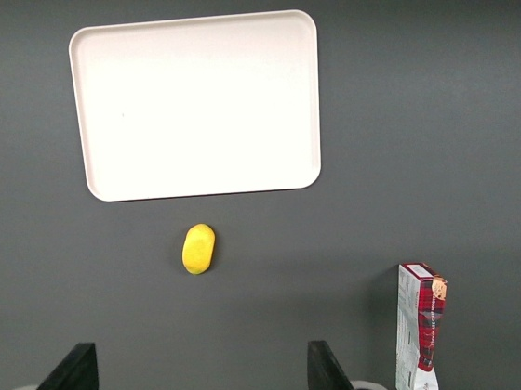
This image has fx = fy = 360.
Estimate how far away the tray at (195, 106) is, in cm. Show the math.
Physical size ≈ 38.6 cm
Opposite edges: (78, 117), (317, 97)
Size in the image = √((317 - 78)² + (117 - 97)²) = 240 px
Distance = focal length · physical size / size in the image = 360 · 38.6 / 240 = 57.9 cm
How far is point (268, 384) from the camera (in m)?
0.663
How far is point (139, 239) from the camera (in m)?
0.621
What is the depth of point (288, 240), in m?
0.616
